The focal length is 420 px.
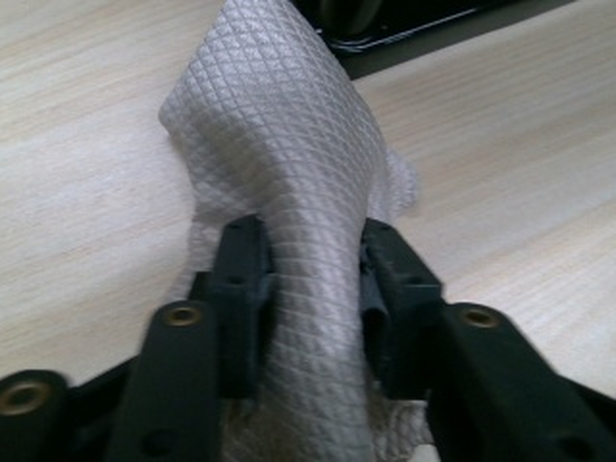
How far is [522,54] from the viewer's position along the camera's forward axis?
142 millimetres

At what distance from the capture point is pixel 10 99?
11.2 centimetres

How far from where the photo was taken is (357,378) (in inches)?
3.14

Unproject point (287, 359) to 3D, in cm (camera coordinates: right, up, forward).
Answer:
(-0.4, -2.5, 8.1)

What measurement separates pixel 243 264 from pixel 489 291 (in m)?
0.078

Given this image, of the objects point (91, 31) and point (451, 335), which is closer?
point (451, 335)

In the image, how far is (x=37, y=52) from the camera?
4.58 inches

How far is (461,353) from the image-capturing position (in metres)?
0.064

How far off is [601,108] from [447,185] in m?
0.060

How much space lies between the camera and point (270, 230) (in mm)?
90

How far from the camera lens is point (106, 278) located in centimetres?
10.6

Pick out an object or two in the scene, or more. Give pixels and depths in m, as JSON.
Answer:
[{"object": "grey quilted cloth", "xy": [285, 145], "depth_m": 0.089}]

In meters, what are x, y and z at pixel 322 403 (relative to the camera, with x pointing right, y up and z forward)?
(0.002, -0.032, 0.078)

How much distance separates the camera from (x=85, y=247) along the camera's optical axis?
0.351ft

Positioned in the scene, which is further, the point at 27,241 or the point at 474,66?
the point at 474,66

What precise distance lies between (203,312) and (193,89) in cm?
5.4

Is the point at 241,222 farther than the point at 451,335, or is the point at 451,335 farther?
the point at 241,222

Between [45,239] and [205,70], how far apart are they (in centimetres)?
6.3
